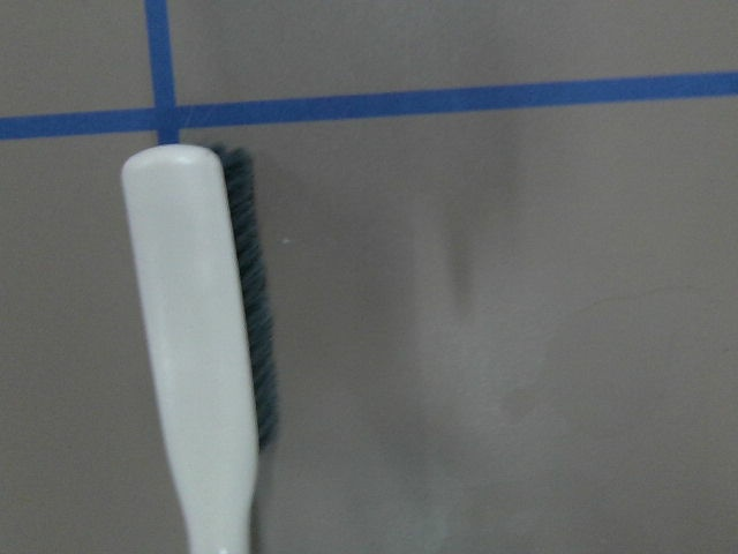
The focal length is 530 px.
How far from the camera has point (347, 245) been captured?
0.811 feet

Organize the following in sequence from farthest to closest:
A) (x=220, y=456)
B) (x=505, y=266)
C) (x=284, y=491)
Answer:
(x=284, y=491)
(x=505, y=266)
(x=220, y=456)

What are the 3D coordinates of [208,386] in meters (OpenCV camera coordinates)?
(-0.067, 0.046, 0.219)

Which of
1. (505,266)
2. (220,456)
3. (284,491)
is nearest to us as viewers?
(220,456)

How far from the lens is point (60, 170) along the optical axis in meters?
0.25

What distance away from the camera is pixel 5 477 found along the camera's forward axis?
278 millimetres

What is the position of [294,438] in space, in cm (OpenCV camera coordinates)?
(-3.8, 8.1, 26.6)

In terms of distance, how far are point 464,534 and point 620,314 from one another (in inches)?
5.32

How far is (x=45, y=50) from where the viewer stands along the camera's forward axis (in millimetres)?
237

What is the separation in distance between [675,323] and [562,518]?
0.365ft

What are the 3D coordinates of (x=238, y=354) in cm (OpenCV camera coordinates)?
(-5.5, 3.3, 22.3)

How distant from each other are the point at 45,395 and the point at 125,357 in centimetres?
4.8

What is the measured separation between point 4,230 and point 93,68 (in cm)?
8.9

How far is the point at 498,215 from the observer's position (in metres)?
0.24

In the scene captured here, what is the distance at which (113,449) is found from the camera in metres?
0.27

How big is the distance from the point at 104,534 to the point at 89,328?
0.372 feet

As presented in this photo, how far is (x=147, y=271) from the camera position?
0.21 metres

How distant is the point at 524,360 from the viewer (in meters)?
0.25

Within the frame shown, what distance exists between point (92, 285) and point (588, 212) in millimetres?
235

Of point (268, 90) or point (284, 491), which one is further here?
point (284, 491)

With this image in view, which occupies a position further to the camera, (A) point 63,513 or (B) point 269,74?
(A) point 63,513

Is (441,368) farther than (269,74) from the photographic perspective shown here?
Yes

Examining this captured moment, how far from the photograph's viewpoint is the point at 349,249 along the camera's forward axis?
24.8 centimetres
